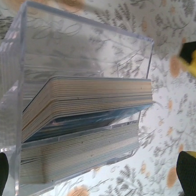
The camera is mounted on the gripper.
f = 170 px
**Now determine: the spot at pixel (157, 181) or the credit cards seen at (87, 101), which is farther from the camera?**
spot at pixel (157, 181)

**How far is the spot at pixel (157, 181) from the credit cards seen at (87, 101) in cm? Just the number.**
26.3

**As seen in the photo, which lies farther from the camera: the spot at pixel (180, 46) or the spot at pixel (108, 116)?**
spot at pixel (180, 46)

**Distance of the spot at pixel (153, 163) relative to the spot at pixel (108, 116) in cm? Just the number.**
20.7

**which is deeper the spot at pixel (153, 163) or the spot at pixel (110, 56)**
spot at pixel (153, 163)

